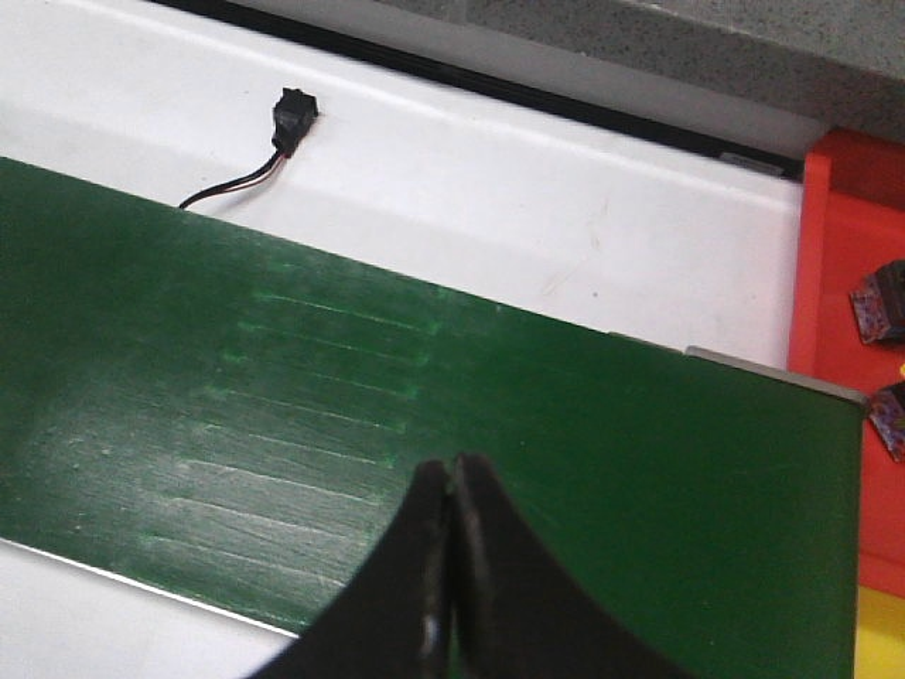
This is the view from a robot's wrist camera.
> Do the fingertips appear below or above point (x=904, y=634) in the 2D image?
In the 2D image, the fingertips are above point (x=904, y=634).
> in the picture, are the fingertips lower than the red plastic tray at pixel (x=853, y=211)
Yes.
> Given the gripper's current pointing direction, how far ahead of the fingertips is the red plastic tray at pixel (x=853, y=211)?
The red plastic tray at pixel (x=853, y=211) is 30.6 cm ahead.
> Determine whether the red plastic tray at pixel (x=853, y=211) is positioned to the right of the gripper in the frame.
yes
